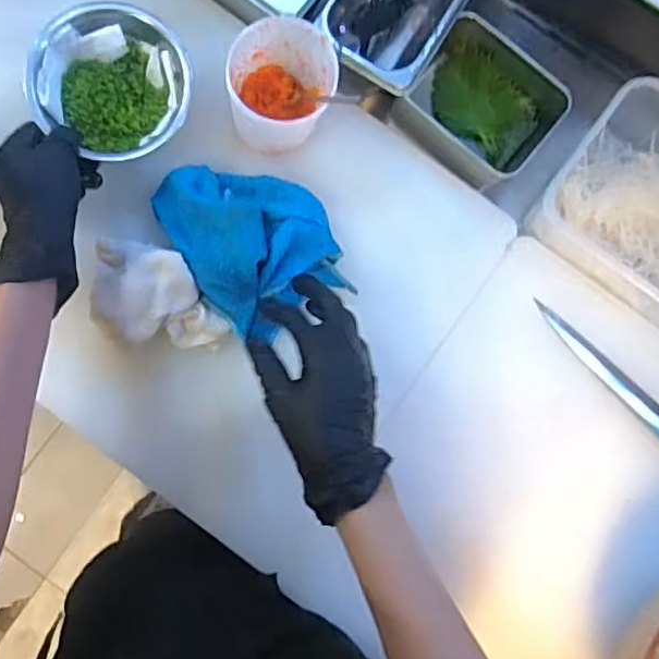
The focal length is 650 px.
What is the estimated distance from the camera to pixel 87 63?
0.555 meters

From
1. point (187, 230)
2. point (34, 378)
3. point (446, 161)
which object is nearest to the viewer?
point (34, 378)

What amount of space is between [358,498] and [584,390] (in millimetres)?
306

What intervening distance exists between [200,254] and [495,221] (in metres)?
0.282

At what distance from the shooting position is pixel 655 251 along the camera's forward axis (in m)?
0.661

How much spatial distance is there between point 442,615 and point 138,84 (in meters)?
0.495

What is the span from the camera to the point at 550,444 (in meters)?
0.683

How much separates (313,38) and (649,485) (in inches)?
20.14

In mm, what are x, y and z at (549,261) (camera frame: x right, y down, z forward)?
(203, -64, 650)

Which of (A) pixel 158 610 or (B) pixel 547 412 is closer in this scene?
(A) pixel 158 610

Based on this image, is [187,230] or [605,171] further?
[605,171]

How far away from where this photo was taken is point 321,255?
22.65 inches

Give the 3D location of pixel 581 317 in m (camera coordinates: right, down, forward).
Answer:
(0.234, -0.012, 0.658)

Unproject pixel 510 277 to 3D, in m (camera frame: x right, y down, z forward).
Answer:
(0.168, -0.050, 0.650)

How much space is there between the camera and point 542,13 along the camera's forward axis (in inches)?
29.04

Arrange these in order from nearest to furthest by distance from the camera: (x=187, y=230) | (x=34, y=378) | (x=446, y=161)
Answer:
(x=34, y=378), (x=187, y=230), (x=446, y=161)

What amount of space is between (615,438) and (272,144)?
0.424 metres

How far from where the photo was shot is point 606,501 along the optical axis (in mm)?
676

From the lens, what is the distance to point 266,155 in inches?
24.10

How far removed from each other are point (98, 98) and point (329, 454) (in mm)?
371

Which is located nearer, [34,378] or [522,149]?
[34,378]

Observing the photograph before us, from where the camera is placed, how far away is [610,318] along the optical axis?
2.183 ft

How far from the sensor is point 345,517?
1.496 feet
